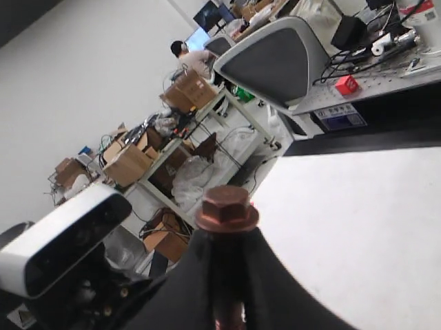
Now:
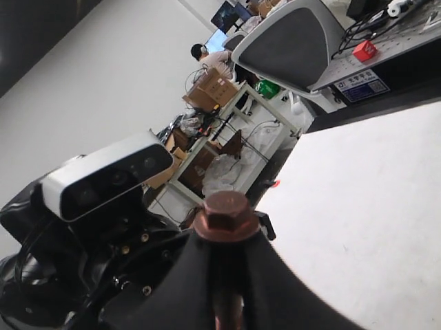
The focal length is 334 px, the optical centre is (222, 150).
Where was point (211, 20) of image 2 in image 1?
[194, 18]
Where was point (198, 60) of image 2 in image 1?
[178, 56]
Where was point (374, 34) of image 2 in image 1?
[356, 67]
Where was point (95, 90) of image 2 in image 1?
[66, 77]
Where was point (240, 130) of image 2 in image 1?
[214, 134]
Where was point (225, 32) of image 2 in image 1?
[207, 31]
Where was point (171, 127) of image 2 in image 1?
[145, 125]
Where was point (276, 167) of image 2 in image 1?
[248, 173]
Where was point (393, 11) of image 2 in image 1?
[377, 50]
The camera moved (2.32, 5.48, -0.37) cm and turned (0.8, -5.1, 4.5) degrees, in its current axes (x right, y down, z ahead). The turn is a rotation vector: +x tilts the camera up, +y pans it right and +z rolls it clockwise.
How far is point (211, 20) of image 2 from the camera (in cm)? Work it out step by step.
Match in image 1: (194, 18)
Lens distortion: small
Without the rotation = (194, 18) rotated by (-0.8, 5.1, -4.5) degrees = (214, 25)
Shift in y = 25 - 20 = 5 px, too small to triangulate
Depth by eye ≈ 361.0 cm
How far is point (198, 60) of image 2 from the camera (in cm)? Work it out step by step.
Match in image 1: (178, 56)
Lens distortion: small
Without the rotation = (178, 56) rotated by (-0.8, 5.1, -4.5) degrees = (201, 64)
Shift in y = 64 - 60 = 4 px, too small to triangulate
Depth by eye ≈ 363.1 cm
